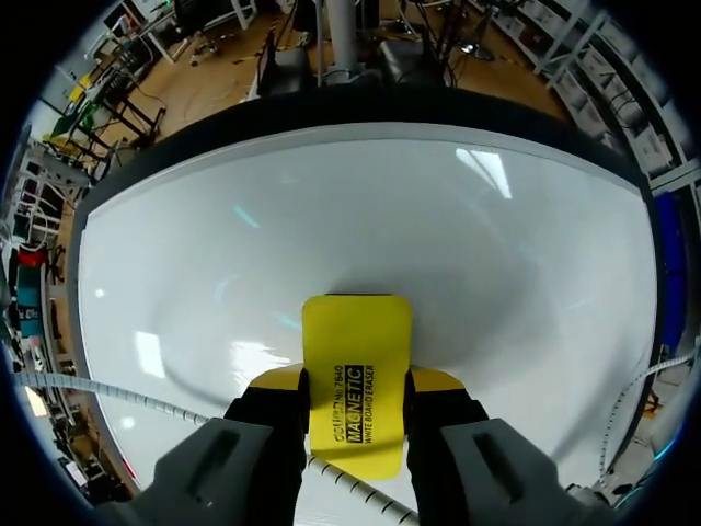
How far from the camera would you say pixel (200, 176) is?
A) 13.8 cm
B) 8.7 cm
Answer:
A)
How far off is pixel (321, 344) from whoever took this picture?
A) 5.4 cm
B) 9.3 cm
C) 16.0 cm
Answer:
B)
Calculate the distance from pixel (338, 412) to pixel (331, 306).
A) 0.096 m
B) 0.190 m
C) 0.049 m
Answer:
C)
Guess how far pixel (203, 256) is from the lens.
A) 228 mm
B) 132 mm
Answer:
B)
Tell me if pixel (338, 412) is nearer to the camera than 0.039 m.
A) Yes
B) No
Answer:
B)
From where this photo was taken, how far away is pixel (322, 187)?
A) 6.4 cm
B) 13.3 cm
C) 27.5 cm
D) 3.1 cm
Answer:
B)
